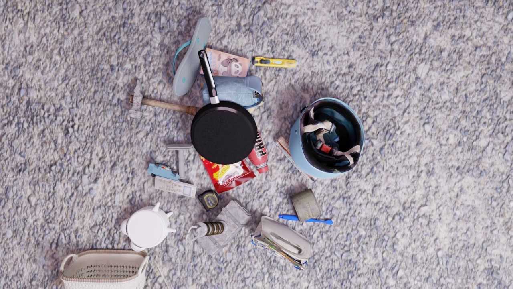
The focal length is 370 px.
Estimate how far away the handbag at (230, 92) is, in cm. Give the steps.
Edge pixels: (202, 95), (262, 94)
Physical size across the line of sight ≈ 18.7 cm
Size in pixels = √((262 − 202)² + (95 − 94)²) = 60 px
Distance = focal length × physical size ÷ size in pixels = 370 × 18.7 ÷ 60 = 115.3 cm
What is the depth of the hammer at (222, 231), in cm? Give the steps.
Edge pixels: (189, 242), (243, 206)
Physical size across the line of sight ≈ 18.8 cm
Size in pixels = √((243 − 189)² + (242 − 206)²) = 65 px
Distance = focal length × physical size ÷ size in pixels = 370 × 18.8 ÷ 65 = 107.0 cm
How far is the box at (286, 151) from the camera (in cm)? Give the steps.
Edge pixels: (277, 138), (315, 181)
Physical size across the line of sight ≈ 18.4 cm
Size in pixels = √((315 − 277)² + (181 − 138)²) = 57 px
Distance = focal length × physical size ÷ size in pixels = 370 × 18.4 ÷ 57 = 119.4 cm
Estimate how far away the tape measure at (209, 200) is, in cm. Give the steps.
Edge pixels: (201, 204), (217, 193)
Physical size across the line of sight ≈ 6.3 cm
Size in pixels = √((217 − 201)² + (204 − 193)²) = 19 px
Distance = focal length × physical size ÷ size in pixels = 370 × 6.3 ÷ 19 = 122.7 cm
